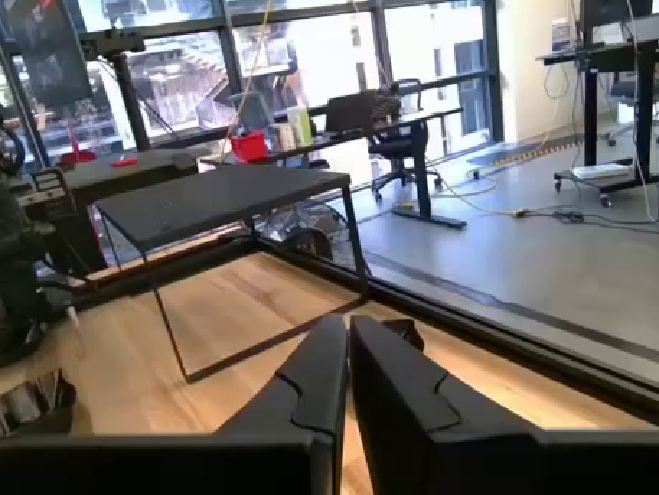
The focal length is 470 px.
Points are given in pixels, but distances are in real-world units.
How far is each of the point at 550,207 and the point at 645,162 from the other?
63.1 cm

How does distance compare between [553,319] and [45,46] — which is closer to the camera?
[45,46]

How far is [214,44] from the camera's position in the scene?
3.49 metres

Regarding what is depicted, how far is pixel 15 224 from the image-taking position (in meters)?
0.49

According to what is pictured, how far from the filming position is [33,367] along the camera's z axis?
0.54 meters

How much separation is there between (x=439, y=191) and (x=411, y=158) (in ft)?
2.18

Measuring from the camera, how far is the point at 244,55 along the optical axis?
11.798ft

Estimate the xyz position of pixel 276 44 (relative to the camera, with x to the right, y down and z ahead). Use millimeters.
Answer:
(-424, -1603, 3681)

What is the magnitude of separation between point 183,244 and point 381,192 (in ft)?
10.87

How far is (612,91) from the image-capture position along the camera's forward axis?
362.7cm

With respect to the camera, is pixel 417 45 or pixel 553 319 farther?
pixel 417 45

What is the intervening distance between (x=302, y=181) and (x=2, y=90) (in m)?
3.29

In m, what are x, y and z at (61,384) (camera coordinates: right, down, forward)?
(-0.265, 0.135, 0.447)

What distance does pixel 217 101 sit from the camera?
3.54m

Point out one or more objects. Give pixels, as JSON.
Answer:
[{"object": "rack", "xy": [228, 195]}]

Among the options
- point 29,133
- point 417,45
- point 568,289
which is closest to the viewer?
point 568,289

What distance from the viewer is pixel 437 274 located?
261.6 cm

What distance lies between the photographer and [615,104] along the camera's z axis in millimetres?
4051
